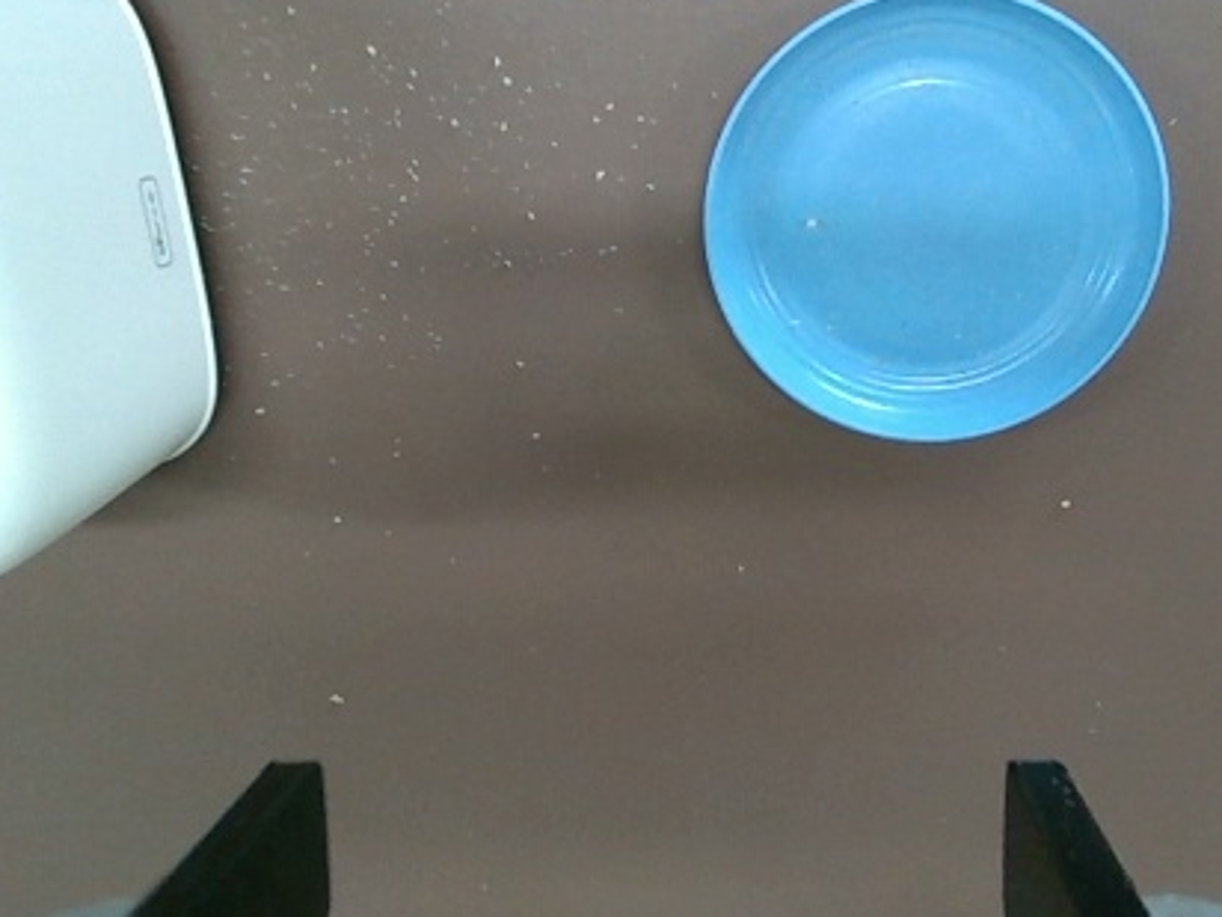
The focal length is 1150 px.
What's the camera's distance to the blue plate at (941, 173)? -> I'd say 50.0 centimetres.
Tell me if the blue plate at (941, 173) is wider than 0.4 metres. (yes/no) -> no
